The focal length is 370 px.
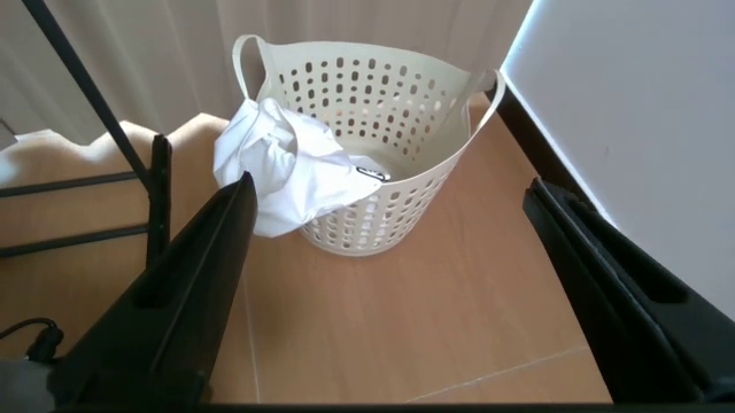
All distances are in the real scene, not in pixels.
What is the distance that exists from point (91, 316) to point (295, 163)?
0.558 meters

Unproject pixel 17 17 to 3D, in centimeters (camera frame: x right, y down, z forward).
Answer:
(-66.9, -36.6, 71.2)

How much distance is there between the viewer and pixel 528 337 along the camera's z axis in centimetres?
78.9

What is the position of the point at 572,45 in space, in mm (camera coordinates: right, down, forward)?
(526, -411, 936)

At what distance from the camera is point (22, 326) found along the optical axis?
0.715 m

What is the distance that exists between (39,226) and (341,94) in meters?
0.755

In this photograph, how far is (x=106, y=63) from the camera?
0.837 m

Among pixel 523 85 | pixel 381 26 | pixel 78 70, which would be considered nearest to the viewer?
pixel 78 70

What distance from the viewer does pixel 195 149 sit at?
1.017 m

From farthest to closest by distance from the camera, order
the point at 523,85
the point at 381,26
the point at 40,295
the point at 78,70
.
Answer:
the point at 523,85
the point at 381,26
the point at 40,295
the point at 78,70

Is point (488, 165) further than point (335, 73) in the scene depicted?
Yes

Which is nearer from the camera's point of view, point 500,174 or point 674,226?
point 674,226

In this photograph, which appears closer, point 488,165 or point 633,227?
point 633,227

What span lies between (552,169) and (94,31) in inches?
46.41

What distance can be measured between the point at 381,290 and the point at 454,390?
9.50 inches

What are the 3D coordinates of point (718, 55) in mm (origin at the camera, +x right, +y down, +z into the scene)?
(617, -265, 644)

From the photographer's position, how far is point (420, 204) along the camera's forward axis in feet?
2.243

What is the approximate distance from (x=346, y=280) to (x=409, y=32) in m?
0.660

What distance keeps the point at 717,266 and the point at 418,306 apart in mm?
570

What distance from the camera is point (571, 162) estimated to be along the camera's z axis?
1.024 meters

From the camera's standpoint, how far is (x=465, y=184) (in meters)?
1.032

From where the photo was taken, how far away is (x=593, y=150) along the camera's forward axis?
944mm

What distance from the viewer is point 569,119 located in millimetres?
1001
